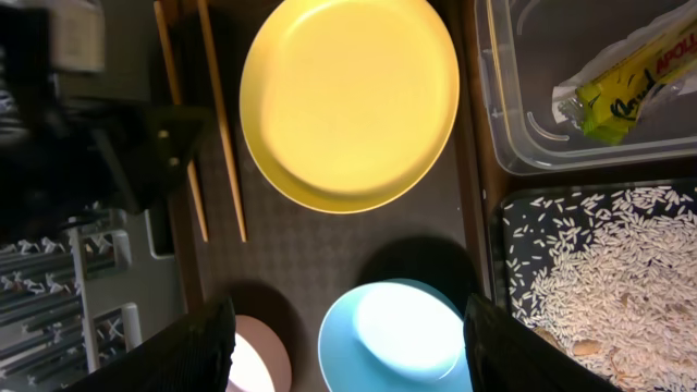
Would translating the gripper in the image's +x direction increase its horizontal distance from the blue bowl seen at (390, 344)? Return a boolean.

false

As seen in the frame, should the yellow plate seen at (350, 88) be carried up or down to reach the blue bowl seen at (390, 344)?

down

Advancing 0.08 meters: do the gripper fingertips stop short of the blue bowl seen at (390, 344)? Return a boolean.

true

